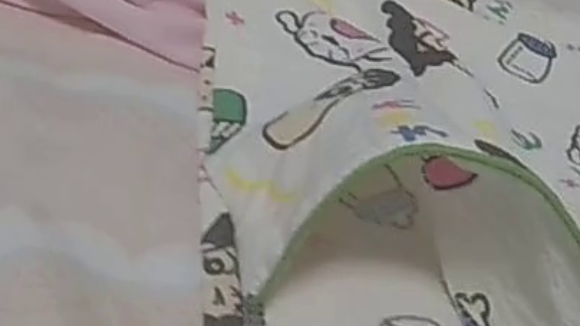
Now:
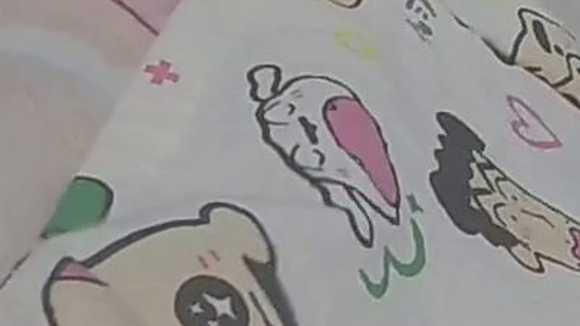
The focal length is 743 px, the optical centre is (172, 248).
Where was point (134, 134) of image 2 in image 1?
[183, 123]
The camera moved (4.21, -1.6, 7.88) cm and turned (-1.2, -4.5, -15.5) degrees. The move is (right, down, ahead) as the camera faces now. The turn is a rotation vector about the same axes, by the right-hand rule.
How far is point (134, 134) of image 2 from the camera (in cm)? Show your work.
Match in image 1: (183, 123)
Lens distortion: small
Without the rotation = (183, 123) rotated by (1.2, 4.5, 15.5) degrees = (277, 122)
Disparity in x = 277 - 134 = 143 px
Pixels from centre = 277 - 172 = 105 px
Depth = (focal length * move right - pixels from centre * move ahead) / disparity = (743 * 4.21 - 105 * 7.88) / 143 = (3128.03 - 827.4) / 143 = 2300.63 / 143 = 16.1 cm
